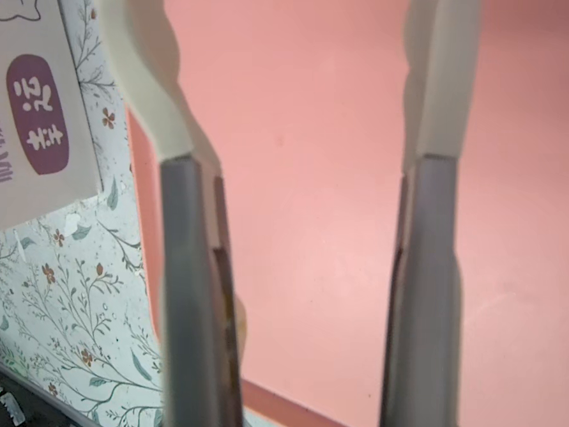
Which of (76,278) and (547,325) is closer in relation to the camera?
(547,325)

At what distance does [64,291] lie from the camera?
39.8 centimetres

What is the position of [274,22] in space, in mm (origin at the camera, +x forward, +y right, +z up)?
(198, -4, 87)

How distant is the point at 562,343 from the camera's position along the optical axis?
170 millimetres

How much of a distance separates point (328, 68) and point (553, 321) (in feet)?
0.445

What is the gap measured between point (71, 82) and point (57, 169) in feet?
0.188

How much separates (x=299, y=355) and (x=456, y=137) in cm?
21.1

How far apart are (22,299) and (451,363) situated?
48.6 cm

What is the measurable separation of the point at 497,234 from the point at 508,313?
32 millimetres

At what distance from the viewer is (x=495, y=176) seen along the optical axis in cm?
16.5

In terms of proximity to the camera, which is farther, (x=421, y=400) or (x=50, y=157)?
(x=50, y=157)

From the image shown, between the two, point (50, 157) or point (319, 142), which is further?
point (50, 157)

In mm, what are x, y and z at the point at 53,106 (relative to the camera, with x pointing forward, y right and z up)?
(288, -152, 68)

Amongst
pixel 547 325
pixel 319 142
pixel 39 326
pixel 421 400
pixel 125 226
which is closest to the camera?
pixel 421 400

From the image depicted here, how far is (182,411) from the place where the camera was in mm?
66

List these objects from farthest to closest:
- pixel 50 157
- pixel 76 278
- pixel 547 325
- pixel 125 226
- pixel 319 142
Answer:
pixel 76 278 → pixel 125 226 → pixel 50 157 → pixel 319 142 → pixel 547 325

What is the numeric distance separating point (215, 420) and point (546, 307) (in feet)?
0.506

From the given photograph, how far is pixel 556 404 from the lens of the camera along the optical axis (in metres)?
0.179

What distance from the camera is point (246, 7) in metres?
0.205

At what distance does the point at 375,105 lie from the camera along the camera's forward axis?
0.184 metres

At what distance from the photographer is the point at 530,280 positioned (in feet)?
0.557

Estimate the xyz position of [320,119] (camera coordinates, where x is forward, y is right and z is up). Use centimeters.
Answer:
(20.1, 1.8, 4.3)

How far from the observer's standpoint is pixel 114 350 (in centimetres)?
37.7
